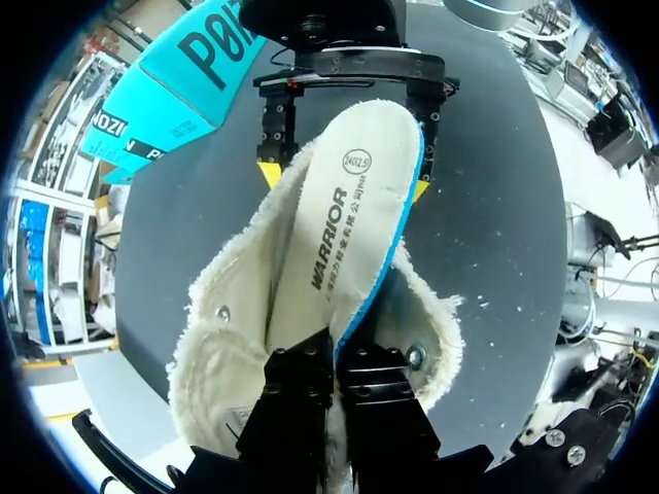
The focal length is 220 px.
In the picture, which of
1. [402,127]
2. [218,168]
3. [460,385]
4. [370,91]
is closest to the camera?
[402,127]

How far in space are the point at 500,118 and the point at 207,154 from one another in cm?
33.4

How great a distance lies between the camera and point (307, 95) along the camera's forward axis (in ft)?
0.614

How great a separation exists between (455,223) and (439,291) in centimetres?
5.4

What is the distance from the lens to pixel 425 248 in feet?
0.503

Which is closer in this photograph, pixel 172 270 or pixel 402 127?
pixel 402 127

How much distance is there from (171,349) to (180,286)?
0.089m

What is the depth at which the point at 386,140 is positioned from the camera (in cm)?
8.1

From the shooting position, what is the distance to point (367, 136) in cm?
8.7

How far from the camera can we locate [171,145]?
22.2 cm

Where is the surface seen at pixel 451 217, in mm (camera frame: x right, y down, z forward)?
(90, -28, 152)

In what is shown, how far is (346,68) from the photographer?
0.088 m

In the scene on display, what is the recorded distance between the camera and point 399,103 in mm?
168

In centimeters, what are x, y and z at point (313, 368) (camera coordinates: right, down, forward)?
(-0.8, 4.3, 7.2)

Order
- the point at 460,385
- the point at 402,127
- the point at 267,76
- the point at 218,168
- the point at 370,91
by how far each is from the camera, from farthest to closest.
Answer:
the point at 218,168
the point at 370,91
the point at 460,385
the point at 267,76
the point at 402,127

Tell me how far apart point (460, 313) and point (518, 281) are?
0.208ft

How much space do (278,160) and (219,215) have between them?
0.097 meters

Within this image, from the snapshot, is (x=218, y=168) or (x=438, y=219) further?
(x=218, y=168)

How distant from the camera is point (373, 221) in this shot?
0.281 feet

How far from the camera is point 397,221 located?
8.1cm

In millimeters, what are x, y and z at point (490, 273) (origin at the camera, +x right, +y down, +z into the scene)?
(123, 16, 141)

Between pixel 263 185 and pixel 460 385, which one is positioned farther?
pixel 263 185

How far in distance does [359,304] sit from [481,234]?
126 millimetres
